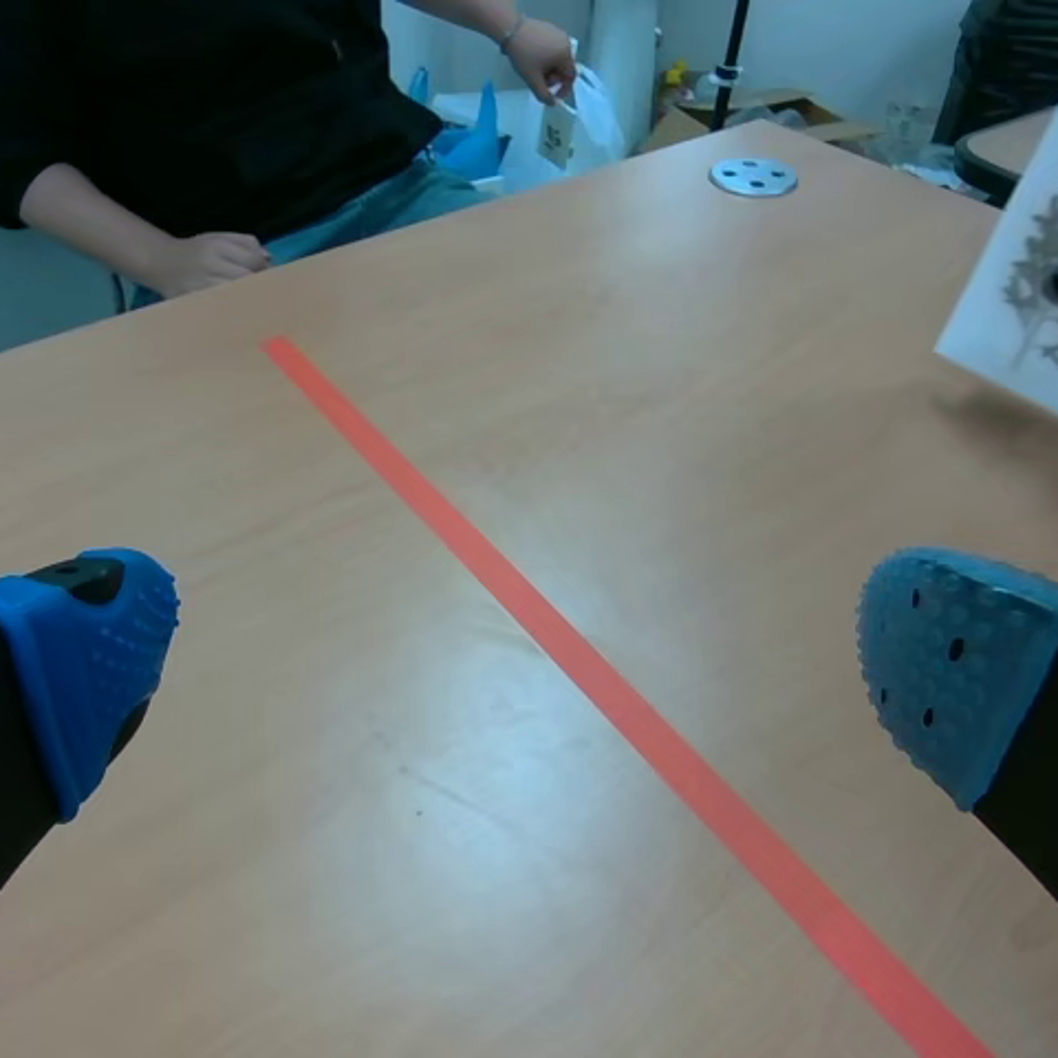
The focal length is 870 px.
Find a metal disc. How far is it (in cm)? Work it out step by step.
Location: (754, 177)
Edge pixels: (710, 178), (796, 178)
Apparent size = 796 - 710 = 86 px
Real size ~ 7.7 cm
Depth = focal length * real size / apparent size = 870 * 7.7 / 86 = 77.9 cm
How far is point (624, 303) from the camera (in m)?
0.63
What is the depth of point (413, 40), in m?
2.39
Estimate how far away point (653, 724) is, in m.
0.38
